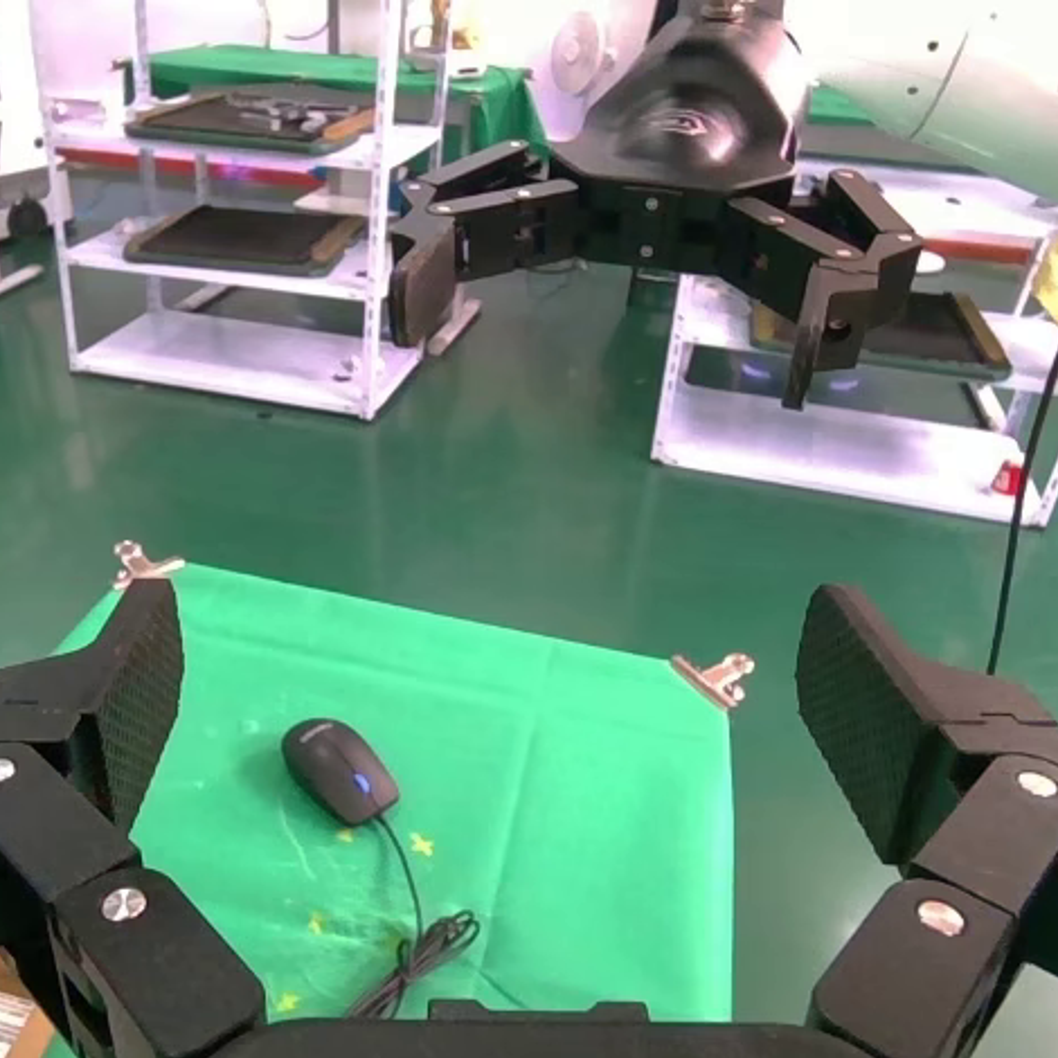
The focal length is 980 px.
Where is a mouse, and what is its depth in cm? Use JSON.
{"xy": [338, 770], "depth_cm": 69.1}
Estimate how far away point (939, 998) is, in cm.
7.7
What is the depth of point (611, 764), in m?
0.752
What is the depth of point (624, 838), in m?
0.695
